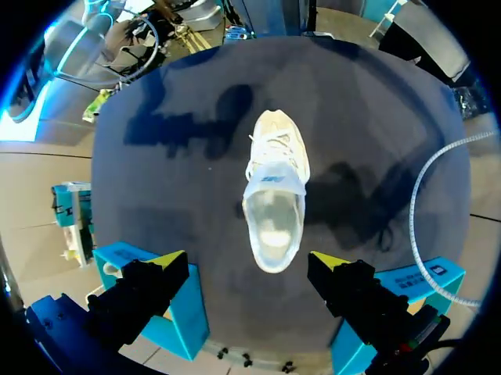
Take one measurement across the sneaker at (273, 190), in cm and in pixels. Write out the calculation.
Actual span ≈ 6.7 cm
Edges: (246, 187), (305, 195)
Apparent span = √((305 − 246)² + (195 − 187)²) = 60 px
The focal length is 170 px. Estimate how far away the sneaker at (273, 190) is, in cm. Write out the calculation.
Depth = focal length × actual span ÷ apparent span = 170 × 6.7 ÷ 60 = 19.0 cm
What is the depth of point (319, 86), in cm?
30.1
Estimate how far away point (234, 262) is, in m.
0.361
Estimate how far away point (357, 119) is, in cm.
28.5
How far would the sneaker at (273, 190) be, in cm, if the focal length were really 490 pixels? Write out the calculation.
Depth = focal length × actual span ÷ apparent span = 490 × 6.7 ÷ 60 = 54.7 cm
